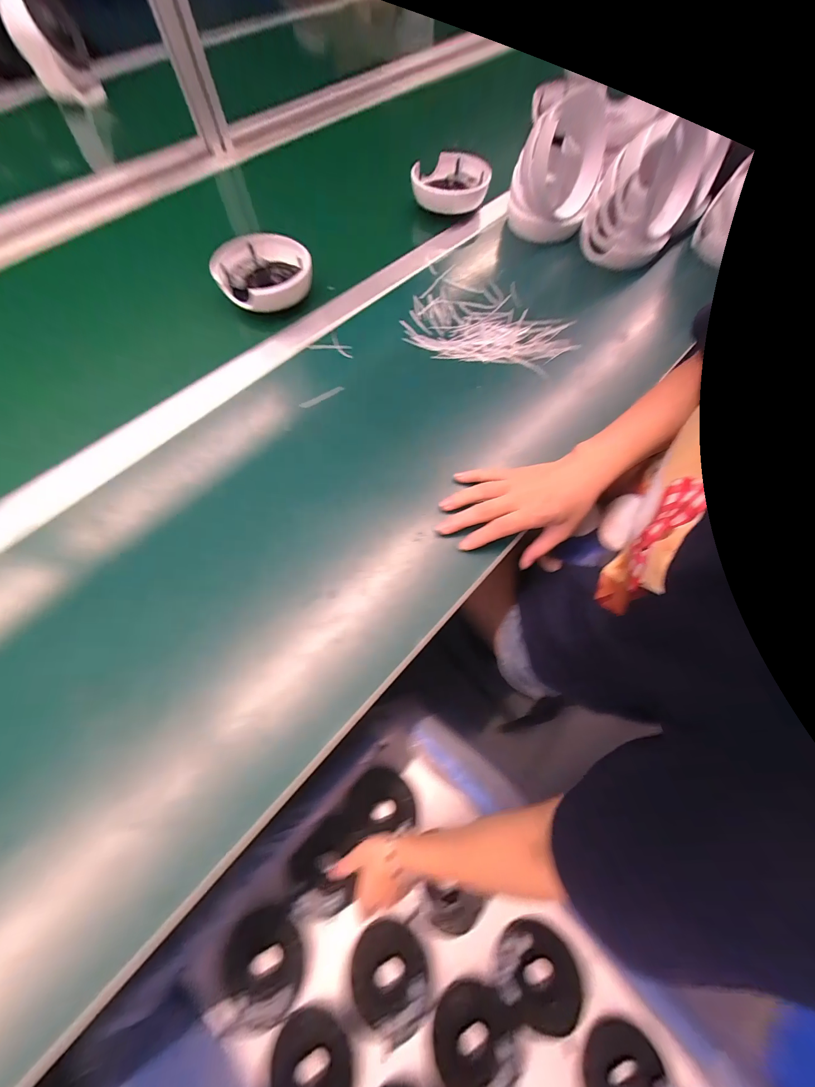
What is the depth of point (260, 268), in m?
0.429
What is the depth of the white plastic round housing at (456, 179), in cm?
56.9
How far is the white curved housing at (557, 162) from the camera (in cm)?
50.8
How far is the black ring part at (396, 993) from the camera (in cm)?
41.7
